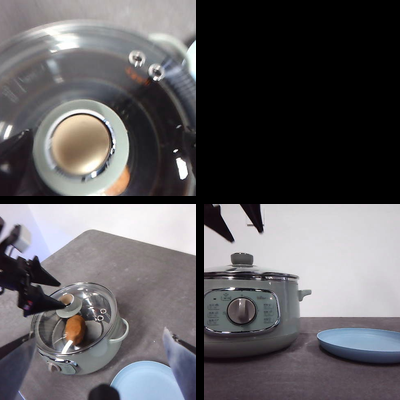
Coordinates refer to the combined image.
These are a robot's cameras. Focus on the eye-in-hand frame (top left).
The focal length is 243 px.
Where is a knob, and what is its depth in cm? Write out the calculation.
Position in the image: (81, 144)
Edges: (51, 144), (111, 144)
Apparent span = 111 − 51 = 60 px
Actual span ≈ 4.0 cm
Depth = focal length × actual span ÷ apparent span = 243 × 4.0 ÷ 60 = 16.2 cm
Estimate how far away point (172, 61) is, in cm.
24.2
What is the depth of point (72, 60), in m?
0.256
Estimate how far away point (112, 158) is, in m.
0.165
